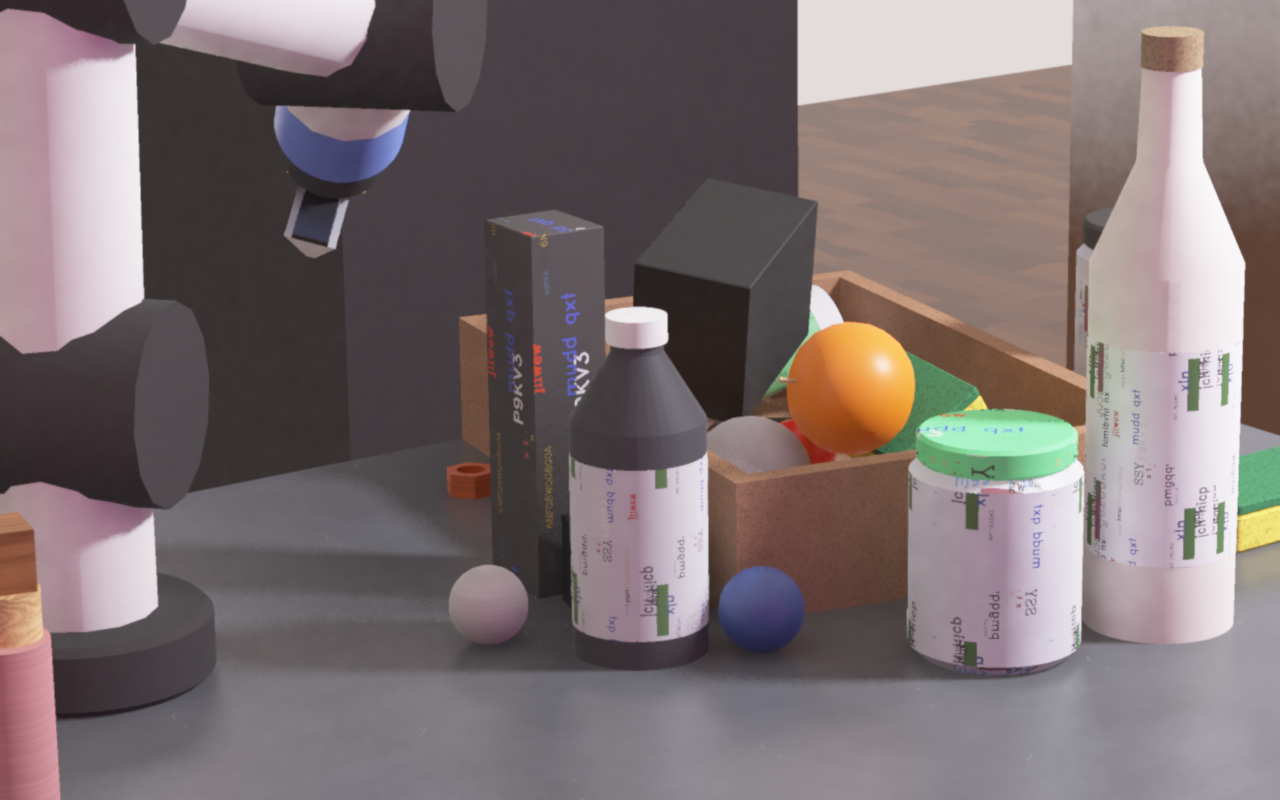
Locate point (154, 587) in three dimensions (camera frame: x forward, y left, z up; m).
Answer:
(1.787, 0.237, -0.091)

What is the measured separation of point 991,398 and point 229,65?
125.2cm

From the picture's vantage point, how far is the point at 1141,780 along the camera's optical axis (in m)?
1.648

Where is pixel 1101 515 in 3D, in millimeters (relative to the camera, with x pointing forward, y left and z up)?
(1825, -230, -57)

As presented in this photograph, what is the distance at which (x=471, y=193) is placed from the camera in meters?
3.133

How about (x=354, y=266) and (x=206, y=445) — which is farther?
(x=206, y=445)

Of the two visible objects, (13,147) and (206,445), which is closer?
(13,147)

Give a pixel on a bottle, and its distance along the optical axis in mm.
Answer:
[1163, 377], 1788 mm

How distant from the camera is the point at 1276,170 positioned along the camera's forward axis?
3.912m

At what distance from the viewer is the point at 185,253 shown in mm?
3312

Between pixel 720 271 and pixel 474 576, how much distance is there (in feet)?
0.941

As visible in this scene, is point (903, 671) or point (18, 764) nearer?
point (18, 764)

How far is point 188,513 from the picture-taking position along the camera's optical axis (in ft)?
6.751

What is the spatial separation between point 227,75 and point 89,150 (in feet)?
4.915

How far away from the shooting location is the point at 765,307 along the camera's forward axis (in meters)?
2.048

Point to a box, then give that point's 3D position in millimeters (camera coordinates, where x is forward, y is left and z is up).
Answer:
(732,291), at (2016, -51, 60)

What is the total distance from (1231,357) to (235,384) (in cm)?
161.1

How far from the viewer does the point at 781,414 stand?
222.7 centimetres

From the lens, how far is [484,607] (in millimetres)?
1815
